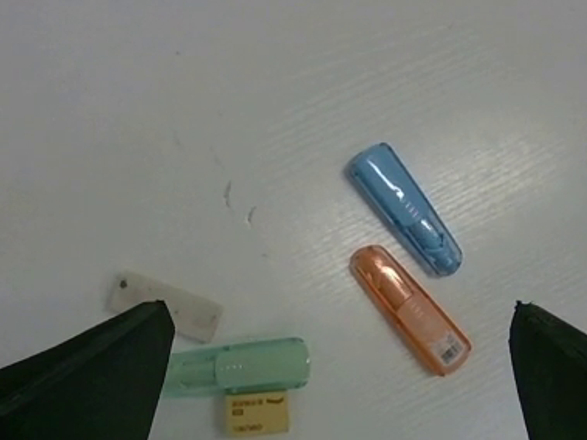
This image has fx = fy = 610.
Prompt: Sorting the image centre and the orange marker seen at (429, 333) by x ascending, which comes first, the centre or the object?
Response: The centre.

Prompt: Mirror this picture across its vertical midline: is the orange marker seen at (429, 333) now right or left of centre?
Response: Left.

